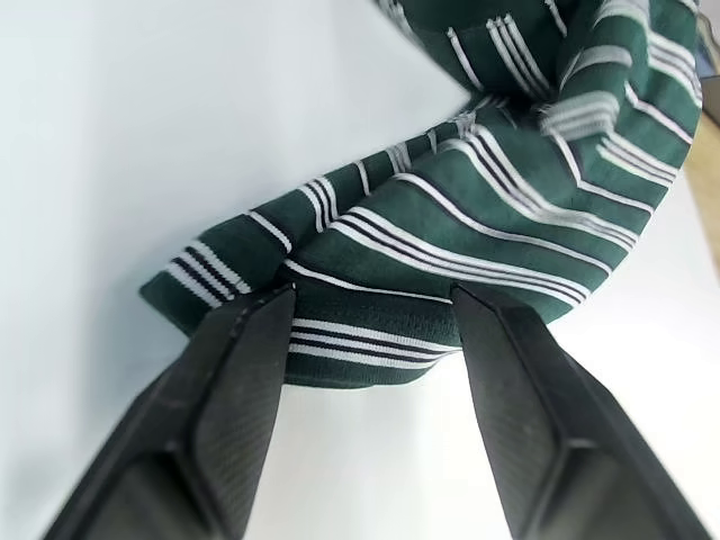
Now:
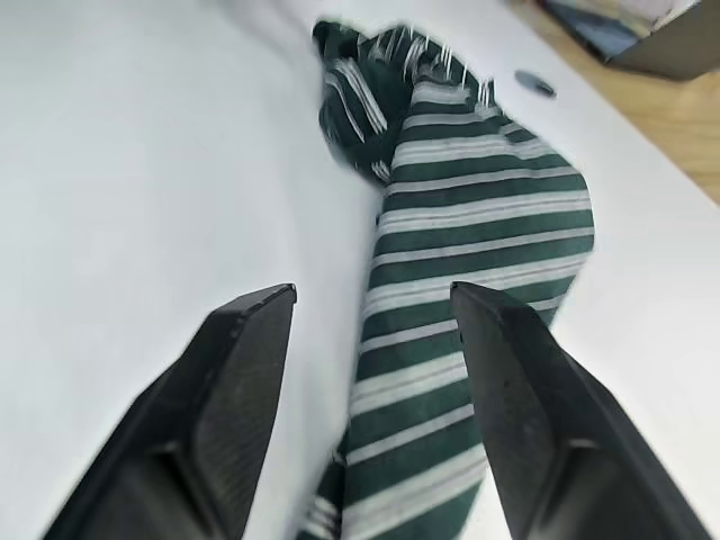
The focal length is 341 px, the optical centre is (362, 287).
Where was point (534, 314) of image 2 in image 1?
on the gripper
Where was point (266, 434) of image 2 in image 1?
on the gripper
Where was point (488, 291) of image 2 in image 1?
on the gripper
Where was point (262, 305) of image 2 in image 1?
on the gripper
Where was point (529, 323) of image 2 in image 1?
on the gripper
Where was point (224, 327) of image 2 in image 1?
on the gripper
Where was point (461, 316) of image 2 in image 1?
on the gripper
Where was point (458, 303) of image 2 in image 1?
on the gripper
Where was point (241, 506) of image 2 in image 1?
on the gripper
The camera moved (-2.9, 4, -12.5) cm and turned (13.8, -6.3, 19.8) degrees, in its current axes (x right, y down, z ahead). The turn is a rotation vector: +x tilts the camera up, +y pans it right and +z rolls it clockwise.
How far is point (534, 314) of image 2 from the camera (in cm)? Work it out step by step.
In image 1: it moves with the camera, so can't triangulate
Depth: about 7.2 cm
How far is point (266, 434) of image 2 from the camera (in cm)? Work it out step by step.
In image 1: it moves with the camera, so can't triangulate
Depth: about 8.0 cm
